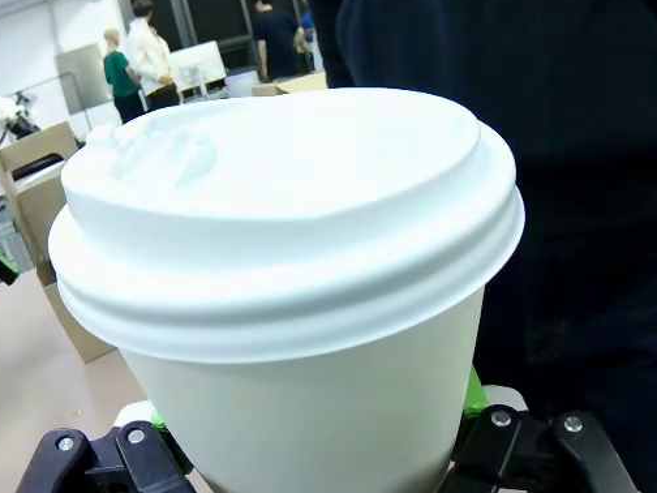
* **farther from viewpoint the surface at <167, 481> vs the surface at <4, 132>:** The surface at <4, 132>
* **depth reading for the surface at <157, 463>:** 8.8 cm
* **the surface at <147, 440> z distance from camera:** 9.5 cm
